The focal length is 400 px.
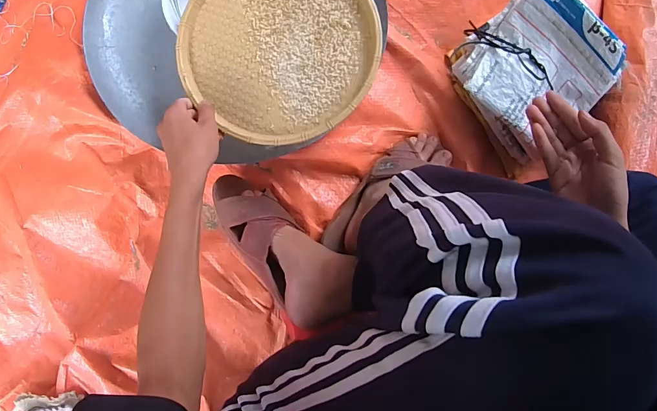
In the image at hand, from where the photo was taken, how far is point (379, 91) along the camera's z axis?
24.60 inches

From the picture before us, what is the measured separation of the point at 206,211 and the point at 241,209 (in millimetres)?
113

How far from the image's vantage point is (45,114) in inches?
20.63

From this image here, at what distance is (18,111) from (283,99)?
46.7 cm

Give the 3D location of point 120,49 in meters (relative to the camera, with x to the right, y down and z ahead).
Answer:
(-0.332, -0.242, 0.539)

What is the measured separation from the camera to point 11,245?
0.544 m

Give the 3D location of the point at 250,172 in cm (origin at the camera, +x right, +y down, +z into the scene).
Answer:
(-12.2, -5.1, 61.5)

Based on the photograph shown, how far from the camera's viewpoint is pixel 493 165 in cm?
69.8

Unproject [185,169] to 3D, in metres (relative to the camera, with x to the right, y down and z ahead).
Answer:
(-0.157, -0.037, 0.419)

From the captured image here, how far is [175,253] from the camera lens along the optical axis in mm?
398

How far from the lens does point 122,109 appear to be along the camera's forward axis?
0.530 metres

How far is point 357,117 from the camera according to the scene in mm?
619

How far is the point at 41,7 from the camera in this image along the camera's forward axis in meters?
0.508

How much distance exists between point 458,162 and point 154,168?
500 mm

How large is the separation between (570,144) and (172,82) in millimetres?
561

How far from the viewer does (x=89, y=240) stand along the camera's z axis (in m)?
0.568

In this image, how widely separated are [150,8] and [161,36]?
58 mm
